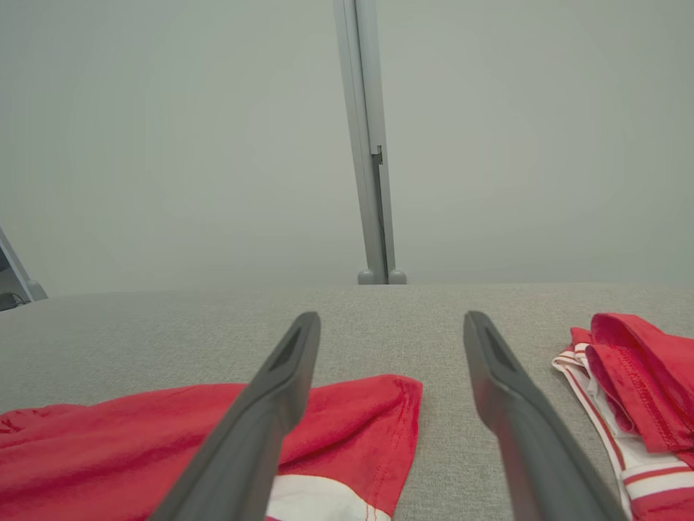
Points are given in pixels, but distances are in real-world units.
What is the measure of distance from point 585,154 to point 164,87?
82.5 centimetres

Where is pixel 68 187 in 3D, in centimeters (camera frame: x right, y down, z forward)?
(-67.2, -17.3, 92.0)

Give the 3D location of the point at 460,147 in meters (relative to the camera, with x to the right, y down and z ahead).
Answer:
(0.211, -0.214, 0.672)

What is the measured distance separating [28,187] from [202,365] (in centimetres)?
92.9

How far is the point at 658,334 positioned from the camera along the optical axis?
24.3 centimetres

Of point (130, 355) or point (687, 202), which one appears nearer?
point (130, 355)

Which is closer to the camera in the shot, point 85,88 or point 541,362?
point 541,362

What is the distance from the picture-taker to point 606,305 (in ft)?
1.157

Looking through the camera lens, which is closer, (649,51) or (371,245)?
(649,51)

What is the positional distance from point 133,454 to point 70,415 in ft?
0.229

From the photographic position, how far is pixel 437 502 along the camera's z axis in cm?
19.2

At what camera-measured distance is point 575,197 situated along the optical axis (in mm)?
652

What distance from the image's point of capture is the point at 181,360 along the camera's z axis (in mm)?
359

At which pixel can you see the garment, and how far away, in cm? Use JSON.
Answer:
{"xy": [140, 449], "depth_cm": 20.7}

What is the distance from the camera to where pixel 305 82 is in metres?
0.702

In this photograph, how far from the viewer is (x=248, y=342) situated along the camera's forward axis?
1.215 feet

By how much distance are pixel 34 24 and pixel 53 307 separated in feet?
2.015

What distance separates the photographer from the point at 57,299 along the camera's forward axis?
0.612 meters
